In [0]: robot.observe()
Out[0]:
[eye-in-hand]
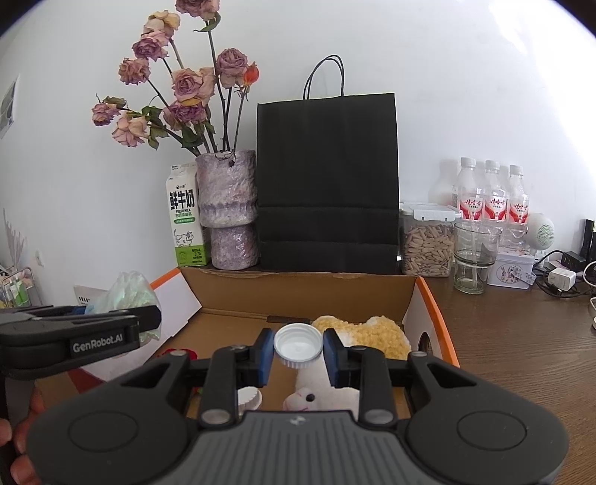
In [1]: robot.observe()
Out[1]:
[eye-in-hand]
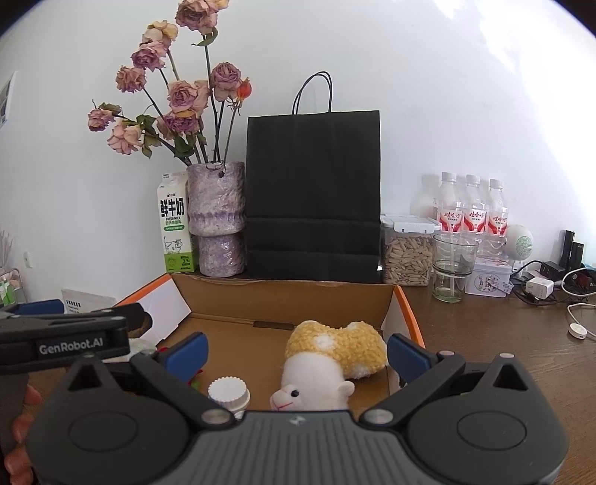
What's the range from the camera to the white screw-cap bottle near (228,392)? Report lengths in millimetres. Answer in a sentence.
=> From the look of it, the white screw-cap bottle near (228,392) is 239 millimeters from the camera.
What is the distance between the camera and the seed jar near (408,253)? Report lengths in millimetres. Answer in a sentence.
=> The seed jar near (408,253) appears at a camera distance of 487 millimeters.
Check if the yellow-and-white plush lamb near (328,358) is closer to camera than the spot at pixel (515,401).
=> no
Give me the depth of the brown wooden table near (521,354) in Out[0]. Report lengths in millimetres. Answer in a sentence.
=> The distance between the lens and the brown wooden table near (521,354) in Out[0] is 242 millimeters.
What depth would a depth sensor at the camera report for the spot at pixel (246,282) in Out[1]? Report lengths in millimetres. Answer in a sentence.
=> The depth at the spot at pixel (246,282) in Out[1] is 372 millimeters.
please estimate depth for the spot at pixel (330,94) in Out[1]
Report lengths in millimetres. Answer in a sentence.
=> From the look of it, the spot at pixel (330,94) in Out[1] is 479 millimeters from the camera.
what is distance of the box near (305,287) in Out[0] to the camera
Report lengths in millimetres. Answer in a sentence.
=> The box near (305,287) in Out[0] is at a depth of 344 millimeters.
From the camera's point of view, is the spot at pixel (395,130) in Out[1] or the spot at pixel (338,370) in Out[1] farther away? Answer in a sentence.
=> Between the spot at pixel (338,370) in Out[1] and the spot at pixel (395,130) in Out[1], the object deeper in the scene is the spot at pixel (395,130) in Out[1].
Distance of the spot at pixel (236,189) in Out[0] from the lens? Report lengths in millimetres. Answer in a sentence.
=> The z-distance from the camera to the spot at pixel (236,189) in Out[0] is 502 millimeters.
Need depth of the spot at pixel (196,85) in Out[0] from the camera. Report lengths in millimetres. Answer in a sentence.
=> The distance from the camera to the spot at pixel (196,85) in Out[0] is 353 millimeters.
